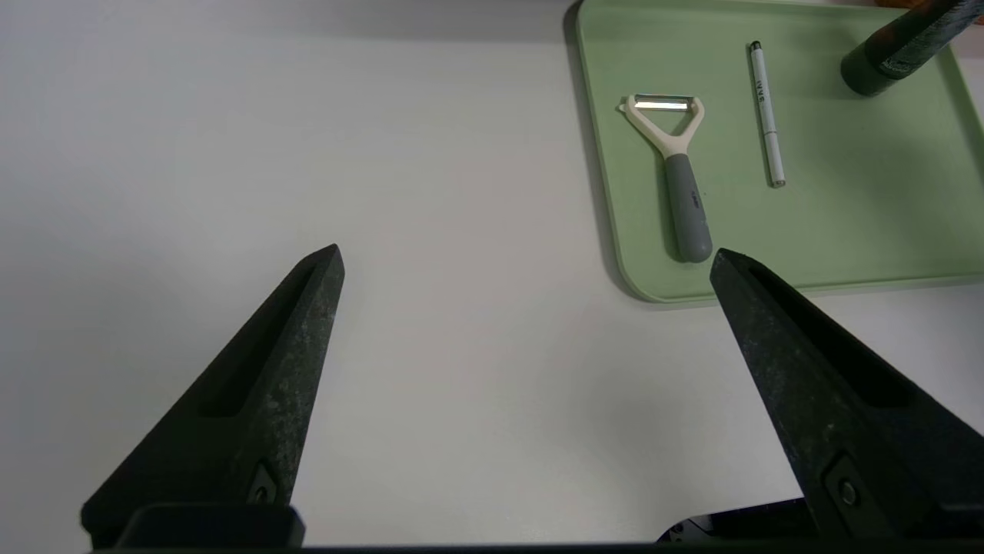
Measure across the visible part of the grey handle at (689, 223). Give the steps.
True size ≈ 8.5 cm
Edge pixels: (673, 154), (699, 261)
Apparent size = √((699 − 673)² + (261 − 154)²) = 110 px
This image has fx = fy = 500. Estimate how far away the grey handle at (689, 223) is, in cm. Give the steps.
Depth = focal length × true size ÷ apparent size = 500 × 8.5 ÷ 110 = 38.6 cm
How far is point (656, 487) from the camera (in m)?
0.325
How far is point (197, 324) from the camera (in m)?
0.301
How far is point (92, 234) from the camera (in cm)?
30.3
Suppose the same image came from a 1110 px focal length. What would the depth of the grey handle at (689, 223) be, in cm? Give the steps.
Depth = focal length × true size ÷ apparent size = 1110 × 8.5 ÷ 110 = 85.8 cm
